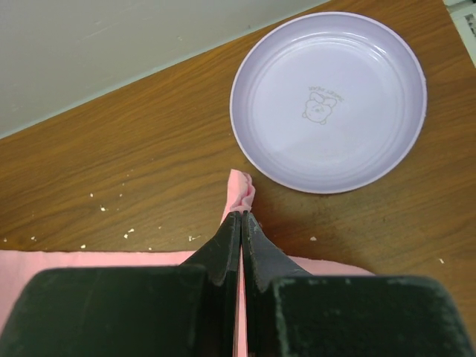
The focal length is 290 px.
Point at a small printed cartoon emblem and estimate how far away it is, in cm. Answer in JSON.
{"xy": [321, 105], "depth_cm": 32.9}
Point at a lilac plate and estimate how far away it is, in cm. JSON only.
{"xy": [274, 89], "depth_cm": 34.1}
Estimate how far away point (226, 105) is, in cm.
35.8
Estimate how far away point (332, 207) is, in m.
0.315
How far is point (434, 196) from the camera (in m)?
0.295
